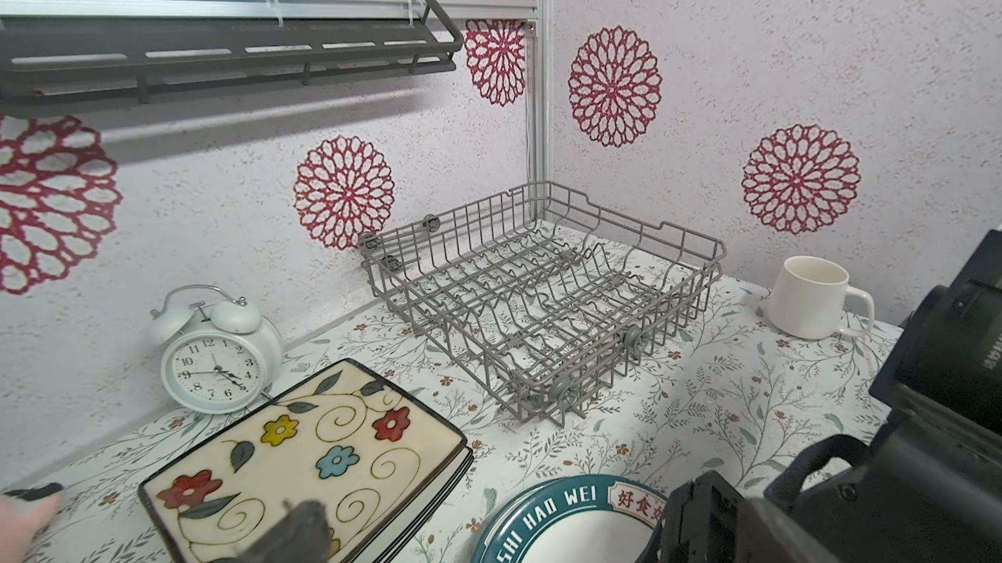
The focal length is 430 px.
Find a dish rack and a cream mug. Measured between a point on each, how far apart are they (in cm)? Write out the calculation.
Dish rack: at (551, 289), depth ≈ 75.0 cm
Cream mug: at (810, 291), depth ≈ 60.1 cm
Gap across the image ≈ 36.3 cm
Depth gap = 75.0 - 60.1 = 14.9 cm
Distance = √(gap across the image² + depth gap²) = √(36.3² + 14.9²) = 39.2 cm
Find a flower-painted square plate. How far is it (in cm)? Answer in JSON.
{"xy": [347, 446], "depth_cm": 42.4}
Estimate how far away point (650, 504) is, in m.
0.384
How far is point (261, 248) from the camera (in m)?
0.613
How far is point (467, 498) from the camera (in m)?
0.426
